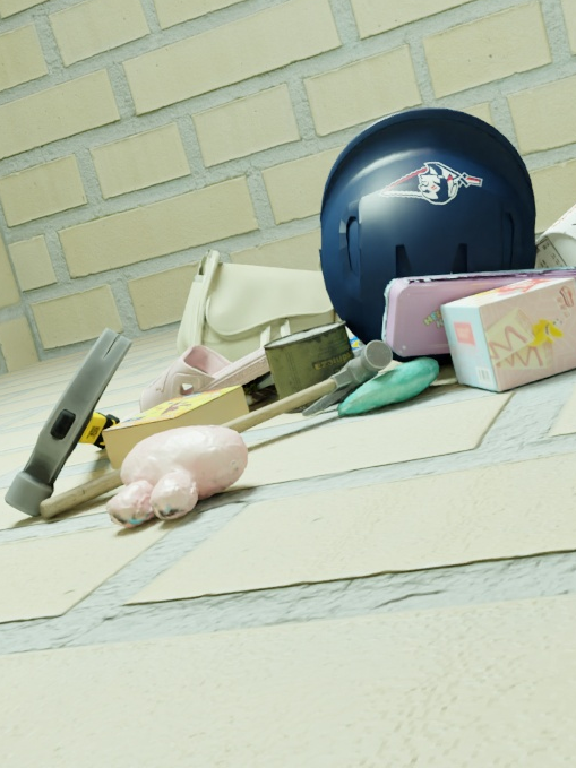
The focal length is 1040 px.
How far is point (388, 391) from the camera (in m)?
0.955
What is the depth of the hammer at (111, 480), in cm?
92.0
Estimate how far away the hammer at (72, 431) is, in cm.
101.9
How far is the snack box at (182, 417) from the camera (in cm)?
103.4
